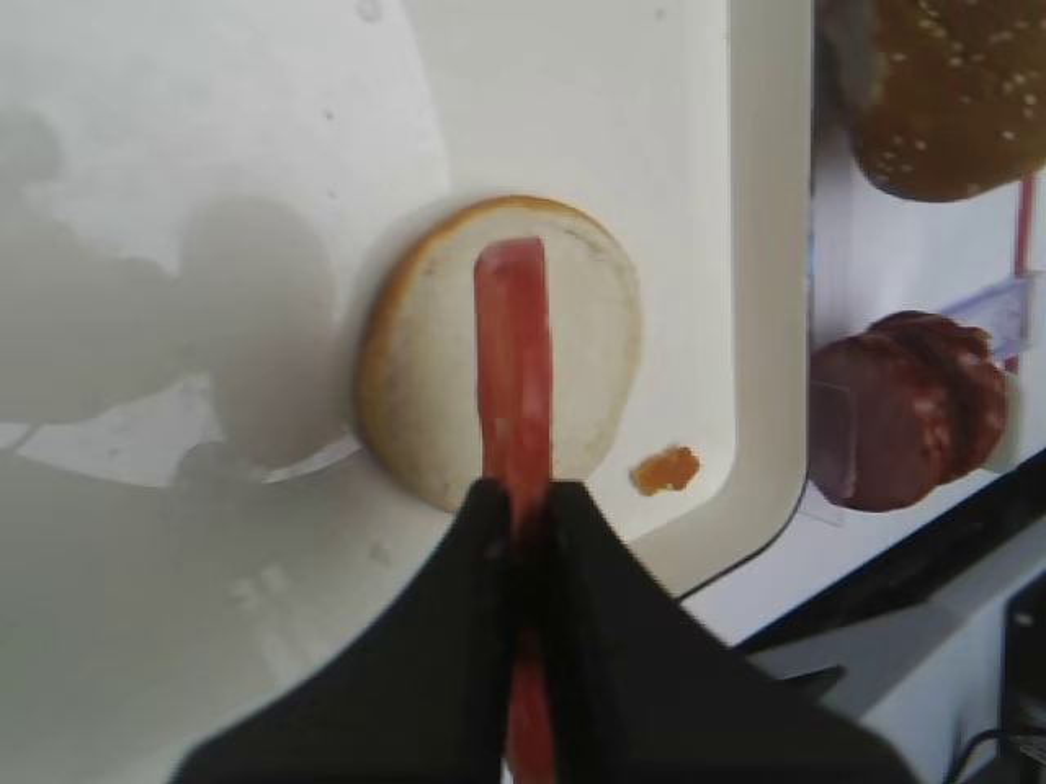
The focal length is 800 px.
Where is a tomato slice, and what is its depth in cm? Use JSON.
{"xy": [514, 342], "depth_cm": 11.5}
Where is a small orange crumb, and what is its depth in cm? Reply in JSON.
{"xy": [674, 466], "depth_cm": 26.9}
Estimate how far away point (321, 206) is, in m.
0.188
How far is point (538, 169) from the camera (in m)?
0.219
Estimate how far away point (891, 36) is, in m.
0.223
